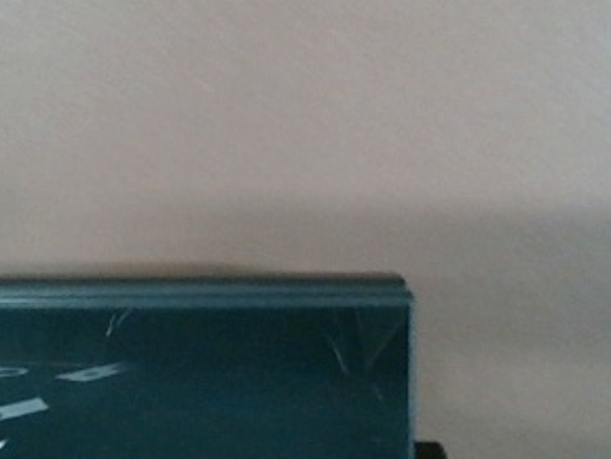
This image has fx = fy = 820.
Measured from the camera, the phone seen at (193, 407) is one hundred thirty-two millimetres away.
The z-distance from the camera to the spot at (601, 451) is one hundred ninety-five millimetres.
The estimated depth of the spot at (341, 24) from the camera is one hundred seventy-four millimetres.
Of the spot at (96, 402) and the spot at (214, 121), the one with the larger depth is the spot at (214, 121).
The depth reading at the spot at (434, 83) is one hundred seventy-eight millimetres.
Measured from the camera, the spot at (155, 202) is one hundred seventy-five millimetres away.
